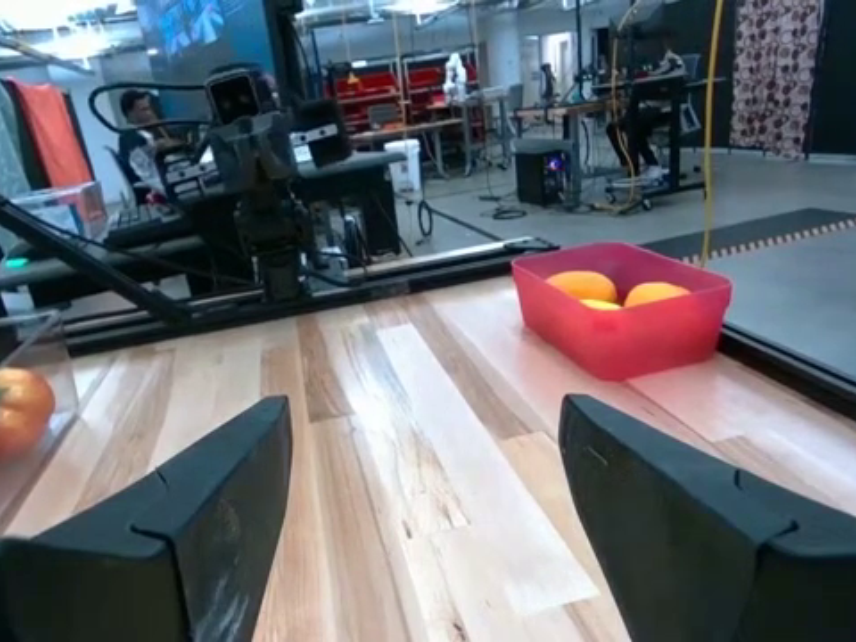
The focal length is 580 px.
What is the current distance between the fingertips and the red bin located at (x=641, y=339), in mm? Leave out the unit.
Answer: 412
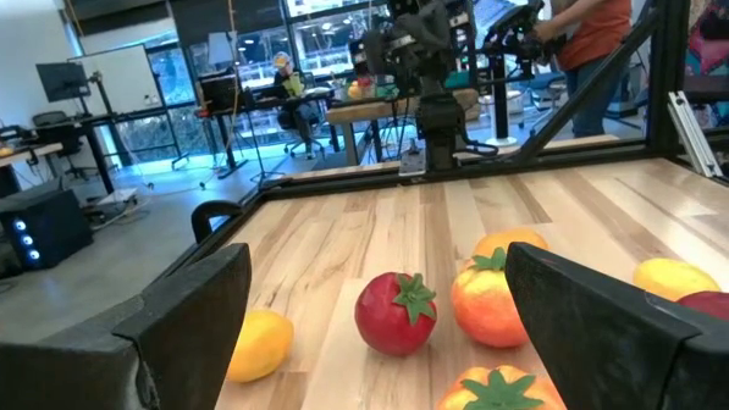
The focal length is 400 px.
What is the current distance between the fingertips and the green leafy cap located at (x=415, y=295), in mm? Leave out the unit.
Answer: 229
